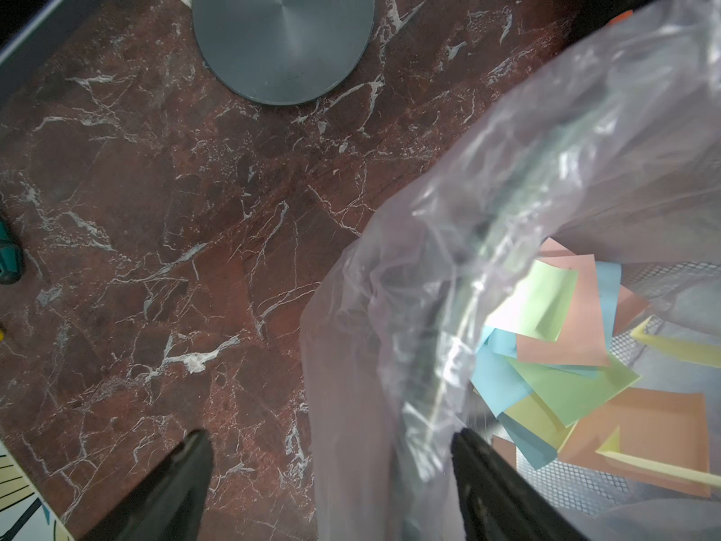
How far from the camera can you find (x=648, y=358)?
0.22 m

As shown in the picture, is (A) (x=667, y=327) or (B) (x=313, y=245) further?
(B) (x=313, y=245)

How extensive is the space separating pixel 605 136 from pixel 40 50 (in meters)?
0.25

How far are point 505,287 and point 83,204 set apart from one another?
43.0cm

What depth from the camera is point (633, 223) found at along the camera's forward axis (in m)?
0.19

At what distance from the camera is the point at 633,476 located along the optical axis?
198mm

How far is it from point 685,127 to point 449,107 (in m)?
0.29

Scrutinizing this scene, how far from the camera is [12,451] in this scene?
304 millimetres

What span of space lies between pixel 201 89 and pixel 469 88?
0.977ft

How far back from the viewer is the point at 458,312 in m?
0.06

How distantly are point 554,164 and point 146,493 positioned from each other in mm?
109

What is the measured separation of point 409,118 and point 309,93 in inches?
4.42

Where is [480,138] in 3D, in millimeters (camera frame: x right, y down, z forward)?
(26, -27, 68)

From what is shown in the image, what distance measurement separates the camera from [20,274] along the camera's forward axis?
300mm

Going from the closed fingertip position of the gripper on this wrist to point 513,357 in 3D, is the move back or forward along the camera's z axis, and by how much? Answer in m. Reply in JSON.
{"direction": "forward", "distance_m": 0.145}

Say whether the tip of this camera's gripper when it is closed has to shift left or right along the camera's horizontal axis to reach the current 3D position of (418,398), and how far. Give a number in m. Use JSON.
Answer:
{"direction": "right", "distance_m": 0.021}

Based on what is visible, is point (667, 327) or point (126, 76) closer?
point (667, 327)

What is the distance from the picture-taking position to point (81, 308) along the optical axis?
31.1cm

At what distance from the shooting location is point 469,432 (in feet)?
0.31

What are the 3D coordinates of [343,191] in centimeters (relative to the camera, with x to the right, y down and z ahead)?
(-2.1, -8.2, 33.4)

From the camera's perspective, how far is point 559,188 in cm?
6.6

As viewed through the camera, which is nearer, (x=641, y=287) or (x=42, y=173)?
(x=641, y=287)

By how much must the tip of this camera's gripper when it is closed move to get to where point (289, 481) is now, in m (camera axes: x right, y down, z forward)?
(-0.069, 0.164, 0.228)

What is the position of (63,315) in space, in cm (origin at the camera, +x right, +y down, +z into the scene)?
(-33.5, 4.8, 31.0)

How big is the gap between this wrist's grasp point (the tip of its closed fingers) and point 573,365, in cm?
20.0
